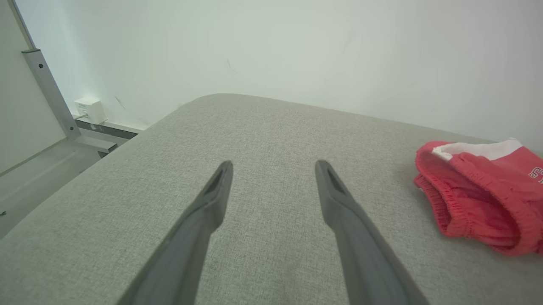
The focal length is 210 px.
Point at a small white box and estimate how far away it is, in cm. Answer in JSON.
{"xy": [90, 109], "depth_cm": 80.9}
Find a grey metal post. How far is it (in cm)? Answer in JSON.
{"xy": [50, 93], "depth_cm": 70.2}
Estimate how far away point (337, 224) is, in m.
0.081
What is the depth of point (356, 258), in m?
0.065
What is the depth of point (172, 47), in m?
0.619
